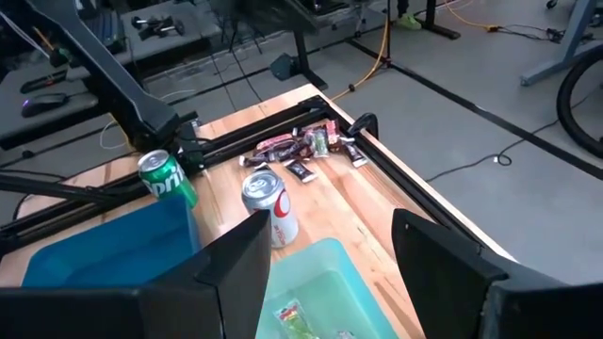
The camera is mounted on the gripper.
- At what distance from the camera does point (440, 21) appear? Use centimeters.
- 314 cm
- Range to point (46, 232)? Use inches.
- 24 in
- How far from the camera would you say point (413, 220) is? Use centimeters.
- 9 cm
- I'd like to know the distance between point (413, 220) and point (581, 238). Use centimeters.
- 167 cm
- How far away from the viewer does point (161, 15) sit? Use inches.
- 42 in
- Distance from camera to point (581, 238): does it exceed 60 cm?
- yes
